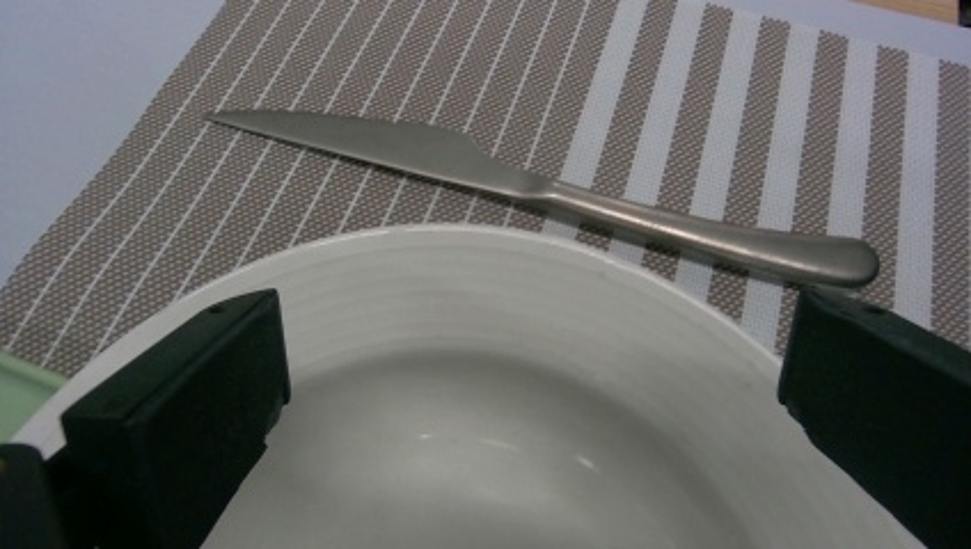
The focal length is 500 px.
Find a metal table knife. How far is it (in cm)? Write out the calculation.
Location: (420, 149)
Opposite edges: (260, 110), (875, 274)
Size in pixels = sqrt((875 - 260)^2 + (274 - 110)^2) = 636 px
True size ≈ 21.4 cm
Distance = focal length * true size / size in pixels = 500 * 21.4 / 636 = 16.8 cm
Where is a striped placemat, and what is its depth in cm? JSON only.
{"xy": [720, 113], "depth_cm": 18.3}
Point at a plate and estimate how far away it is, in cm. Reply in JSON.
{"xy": [534, 406], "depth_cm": 12.7}
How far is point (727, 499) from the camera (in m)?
0.113
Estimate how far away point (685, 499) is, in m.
0.118
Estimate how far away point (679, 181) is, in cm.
17.2
